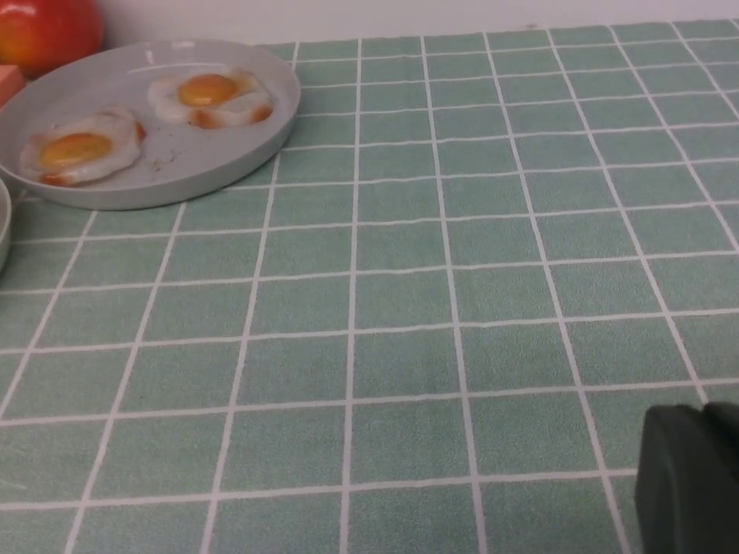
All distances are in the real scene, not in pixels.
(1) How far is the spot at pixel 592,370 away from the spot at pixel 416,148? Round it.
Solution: I'd say 20cm.
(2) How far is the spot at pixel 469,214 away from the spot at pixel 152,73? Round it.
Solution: I'd say 27cm.
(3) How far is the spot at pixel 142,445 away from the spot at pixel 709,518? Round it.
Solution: I'd say 24cm.
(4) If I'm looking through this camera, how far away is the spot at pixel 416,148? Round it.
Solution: Depth: 43cm.
